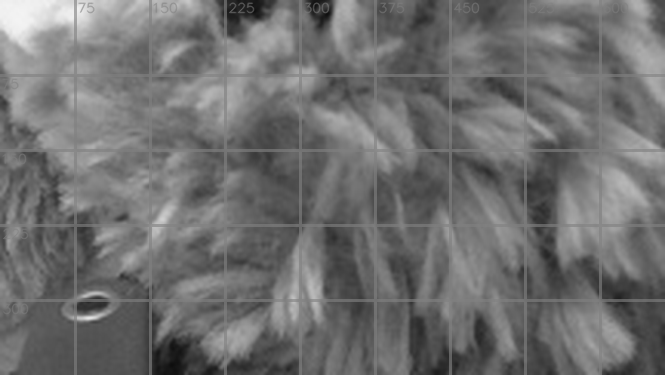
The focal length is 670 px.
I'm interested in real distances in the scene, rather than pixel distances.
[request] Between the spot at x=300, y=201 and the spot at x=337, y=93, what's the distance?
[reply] 0.011 m
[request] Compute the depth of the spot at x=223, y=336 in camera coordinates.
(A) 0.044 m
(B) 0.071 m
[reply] B
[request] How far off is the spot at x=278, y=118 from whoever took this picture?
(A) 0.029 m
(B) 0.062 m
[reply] B
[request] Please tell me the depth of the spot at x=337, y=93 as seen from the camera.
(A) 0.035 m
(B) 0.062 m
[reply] B
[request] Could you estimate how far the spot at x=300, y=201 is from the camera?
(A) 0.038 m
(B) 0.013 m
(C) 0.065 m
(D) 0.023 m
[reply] C
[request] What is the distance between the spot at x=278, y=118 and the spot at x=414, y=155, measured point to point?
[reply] 0.013 m
